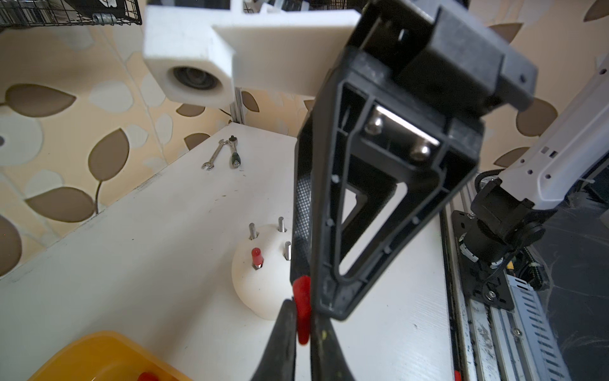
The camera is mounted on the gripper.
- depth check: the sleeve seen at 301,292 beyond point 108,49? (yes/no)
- No.
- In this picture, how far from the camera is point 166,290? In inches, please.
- Approx. 13.8 inches.
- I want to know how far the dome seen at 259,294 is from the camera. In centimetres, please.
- Approx. 26.2 centimetres.
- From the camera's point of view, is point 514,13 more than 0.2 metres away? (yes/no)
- Yes.
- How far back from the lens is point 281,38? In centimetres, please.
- Approx. 9.0 centimetres.
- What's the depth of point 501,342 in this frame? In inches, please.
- Approx. 12.2 inches.
